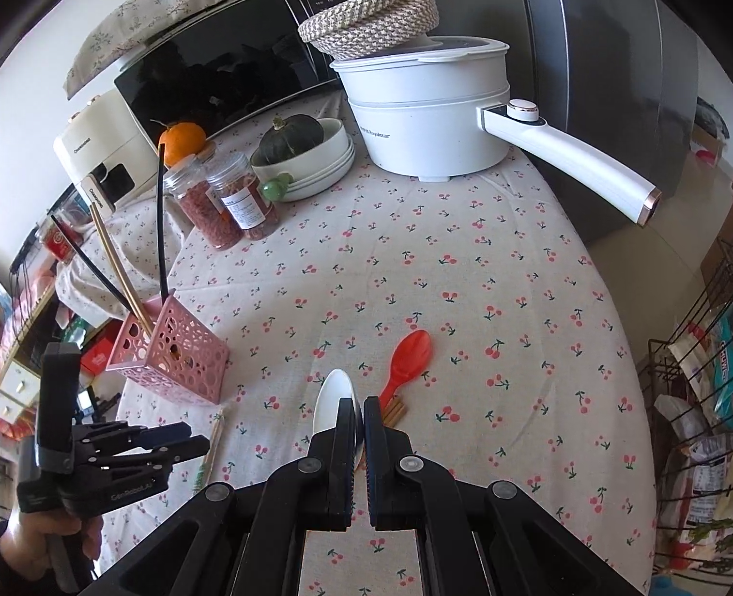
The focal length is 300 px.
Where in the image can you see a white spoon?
(335, 401)

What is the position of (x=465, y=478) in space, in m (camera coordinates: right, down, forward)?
(0.069, 0.121, 0.169)

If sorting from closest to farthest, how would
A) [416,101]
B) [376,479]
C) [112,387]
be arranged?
1. [376,479]
2. [416,101]
3. [112,387]

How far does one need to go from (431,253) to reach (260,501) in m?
0.276

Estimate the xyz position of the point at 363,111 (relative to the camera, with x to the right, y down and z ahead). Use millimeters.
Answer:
(-2, -236, 324)

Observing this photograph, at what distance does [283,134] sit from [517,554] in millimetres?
456

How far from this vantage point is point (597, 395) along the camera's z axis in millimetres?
170

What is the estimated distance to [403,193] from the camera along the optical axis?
0.371m

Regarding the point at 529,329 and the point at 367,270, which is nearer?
the point at 529,329

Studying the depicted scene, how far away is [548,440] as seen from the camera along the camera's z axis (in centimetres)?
16.5

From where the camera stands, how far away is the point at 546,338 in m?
0.213

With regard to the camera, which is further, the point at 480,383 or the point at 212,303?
the point at 212,303

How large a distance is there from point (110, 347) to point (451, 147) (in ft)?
3.834

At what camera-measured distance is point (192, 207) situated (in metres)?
0.338

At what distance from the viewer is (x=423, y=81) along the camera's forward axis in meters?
0.249

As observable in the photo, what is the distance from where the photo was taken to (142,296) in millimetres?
605

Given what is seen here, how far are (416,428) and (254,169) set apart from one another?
378 mm

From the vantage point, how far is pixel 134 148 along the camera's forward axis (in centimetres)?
44.4
